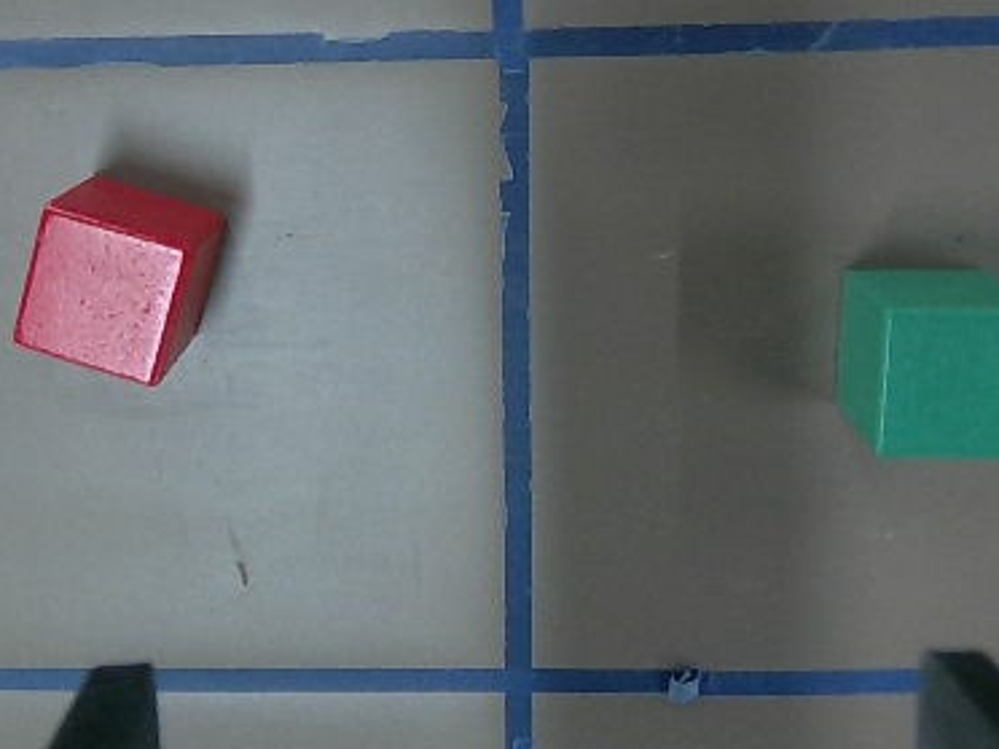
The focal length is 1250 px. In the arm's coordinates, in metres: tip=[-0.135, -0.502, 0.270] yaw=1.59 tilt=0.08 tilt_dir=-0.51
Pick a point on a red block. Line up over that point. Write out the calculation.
Red block: pixel (122, 261)
Going straight down, the gripper lands at: (505, 258)
Offset right in the picture ~ -0.120 m
Offset up in the picture ~ 0.010 m
Picture right, in the arm's axes = (cos(yaw), sin(yaw)) = (cos(1.59), sin(1.59)) = (-0.019, 1.000)
Picture up, in the arm's axes = (-sin(yaw), cos(yaw)) = (-1.000, -0.019)
Move = offset right * picture right + offset up * picture up = -0.120 * (-0.019, 1.000) + 0.010 * (-1.000, -0.019) = (-0.008, -0.120) m
Target = tip + move = (-0.135, -0.502) + (-0.008, -0.120) = (-0.143, -0.622) m
Length of the move = sqrt((-0.008)**2 + (-0.120)**2) = 0.120 m
Lined up to begin with (within 0.02 m)? 0.120 >= 0.02, so no
